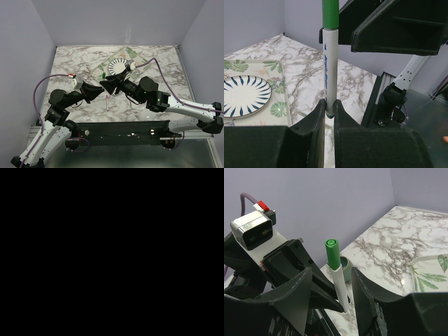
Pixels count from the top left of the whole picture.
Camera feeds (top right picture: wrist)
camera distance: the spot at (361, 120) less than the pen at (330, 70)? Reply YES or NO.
NO
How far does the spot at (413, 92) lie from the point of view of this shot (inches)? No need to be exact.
31 in
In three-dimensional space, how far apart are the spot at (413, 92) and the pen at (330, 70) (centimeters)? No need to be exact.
80 cm
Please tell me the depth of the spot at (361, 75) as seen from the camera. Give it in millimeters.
792 mm
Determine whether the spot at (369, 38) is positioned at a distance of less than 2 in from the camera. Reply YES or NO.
NO
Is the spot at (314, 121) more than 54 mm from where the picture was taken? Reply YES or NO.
YES
